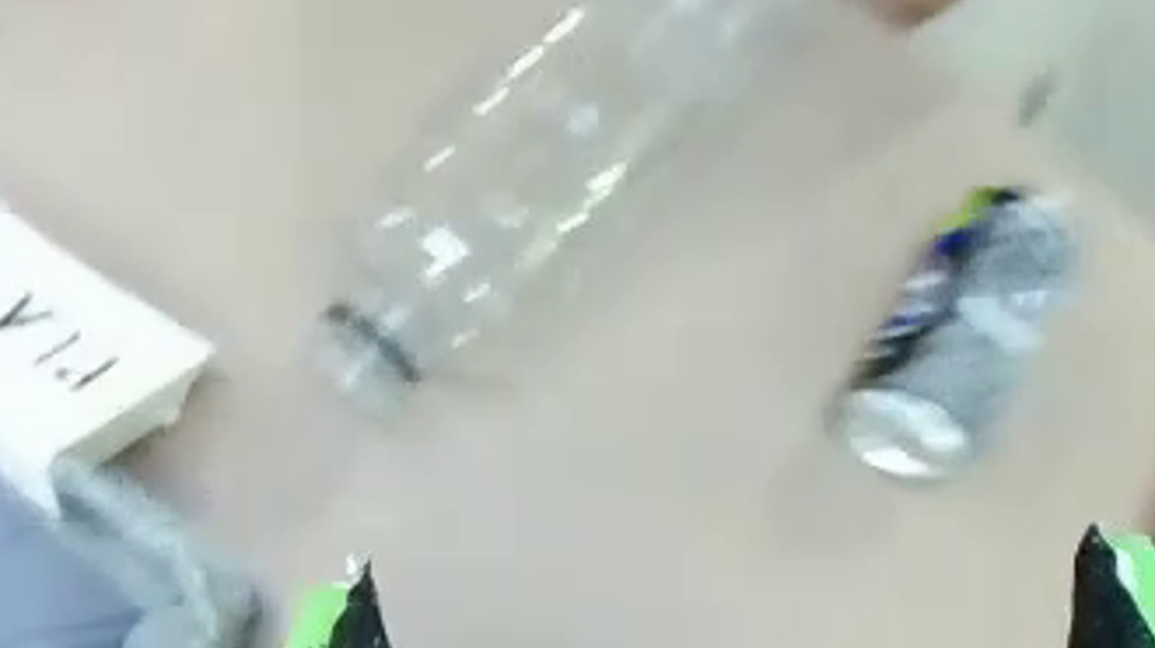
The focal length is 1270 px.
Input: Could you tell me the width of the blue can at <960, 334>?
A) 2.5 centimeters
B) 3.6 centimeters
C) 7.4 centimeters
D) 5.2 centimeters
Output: D) 5.2 centimeters
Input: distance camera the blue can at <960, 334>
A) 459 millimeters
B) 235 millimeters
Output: A) 459 millimeters
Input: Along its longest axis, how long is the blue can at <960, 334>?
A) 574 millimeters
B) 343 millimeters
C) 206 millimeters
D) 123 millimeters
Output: D) 123 millimeters
